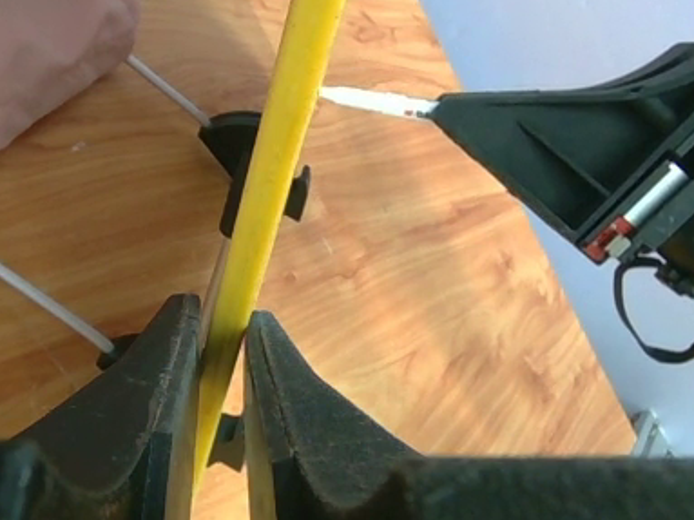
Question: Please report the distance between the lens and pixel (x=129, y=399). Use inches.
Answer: 3.6 in

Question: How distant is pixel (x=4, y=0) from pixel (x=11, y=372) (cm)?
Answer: 13.7 cm

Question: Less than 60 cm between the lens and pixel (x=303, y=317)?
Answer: yep

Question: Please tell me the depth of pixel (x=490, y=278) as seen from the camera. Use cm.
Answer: 65.2 cm

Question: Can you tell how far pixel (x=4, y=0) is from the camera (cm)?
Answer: 27.1 cm

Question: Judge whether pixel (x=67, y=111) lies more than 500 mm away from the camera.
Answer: nope

